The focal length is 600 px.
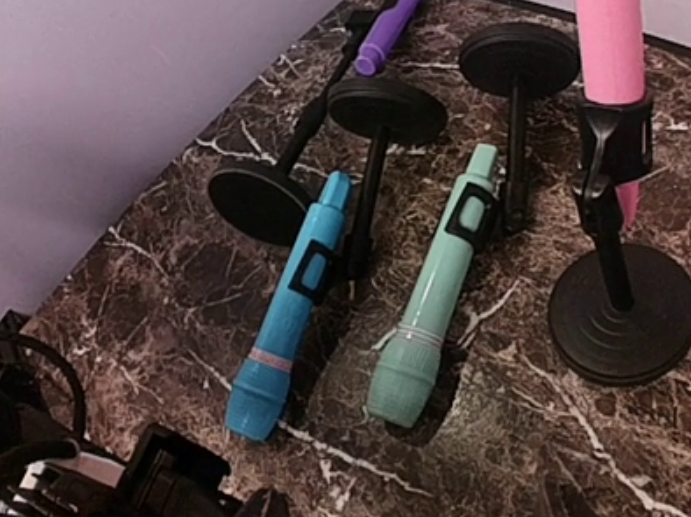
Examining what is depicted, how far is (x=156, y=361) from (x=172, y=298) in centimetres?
7.1

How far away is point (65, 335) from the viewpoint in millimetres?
669

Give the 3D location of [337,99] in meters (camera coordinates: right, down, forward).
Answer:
(-0.008, -0.140, 0.518)

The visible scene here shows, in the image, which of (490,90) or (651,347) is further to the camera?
(490,90)

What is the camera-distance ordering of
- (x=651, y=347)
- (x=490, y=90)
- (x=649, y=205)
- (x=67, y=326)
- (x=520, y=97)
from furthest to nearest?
(x=67, y=326) → (x=490, y=90) → (x=520, y=97) → (x=649, y=205) → (x=651, y=347)

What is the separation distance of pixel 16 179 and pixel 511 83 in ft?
1.955

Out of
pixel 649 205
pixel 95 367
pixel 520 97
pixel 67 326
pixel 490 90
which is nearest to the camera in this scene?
pixel 649 205

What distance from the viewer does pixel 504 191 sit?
1.572 ft

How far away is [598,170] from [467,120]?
305mm

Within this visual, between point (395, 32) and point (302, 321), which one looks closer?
point (302, 321)

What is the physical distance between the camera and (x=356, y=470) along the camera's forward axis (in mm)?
435

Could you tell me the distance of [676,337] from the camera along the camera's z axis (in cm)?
36.4

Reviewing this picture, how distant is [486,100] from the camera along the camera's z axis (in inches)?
22.68

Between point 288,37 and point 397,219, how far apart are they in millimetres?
434

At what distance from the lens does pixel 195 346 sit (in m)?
0.571

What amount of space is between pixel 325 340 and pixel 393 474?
135 millimetres

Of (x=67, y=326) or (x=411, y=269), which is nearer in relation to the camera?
(x=411, y=269)

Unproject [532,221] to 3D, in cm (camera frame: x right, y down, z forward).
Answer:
(15.5, -3.0, 48.2)

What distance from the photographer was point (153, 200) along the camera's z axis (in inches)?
28.71

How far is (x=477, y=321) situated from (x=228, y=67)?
0.538 m

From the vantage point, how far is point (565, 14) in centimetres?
60.3

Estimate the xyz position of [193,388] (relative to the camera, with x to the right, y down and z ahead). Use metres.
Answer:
(-0.142, 0.121, 0.544)

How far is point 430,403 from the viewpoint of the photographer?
1.442ft
